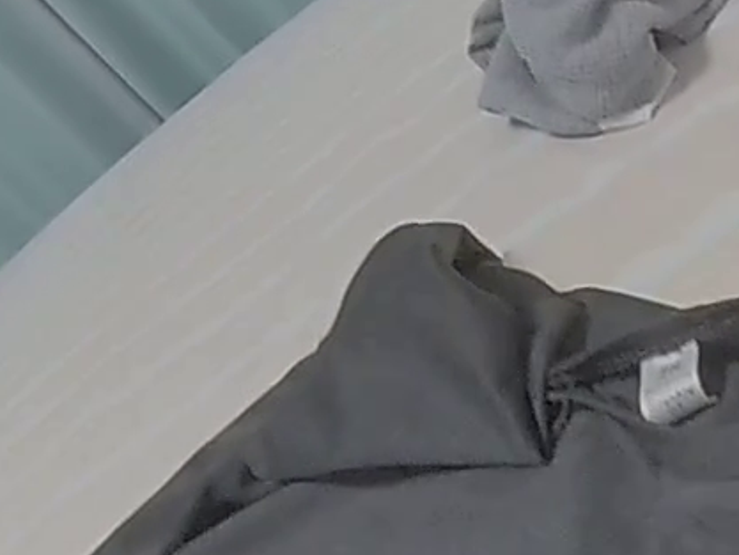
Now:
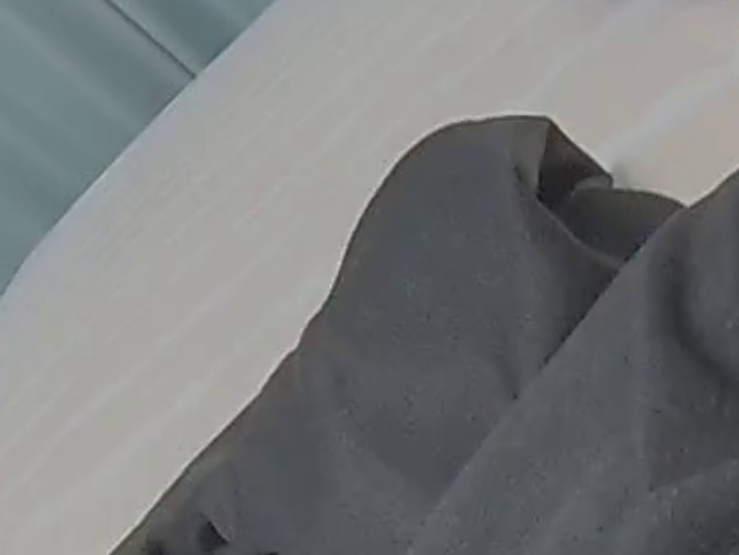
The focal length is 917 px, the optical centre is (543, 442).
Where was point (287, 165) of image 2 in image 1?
[270, 225]
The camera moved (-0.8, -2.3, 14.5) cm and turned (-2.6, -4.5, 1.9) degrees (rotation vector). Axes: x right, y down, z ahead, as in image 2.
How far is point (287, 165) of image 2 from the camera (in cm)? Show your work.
Match in image 1: (270, 225)
Lens distortion: too large to triangulate
Depth ≈ 46.6 cm
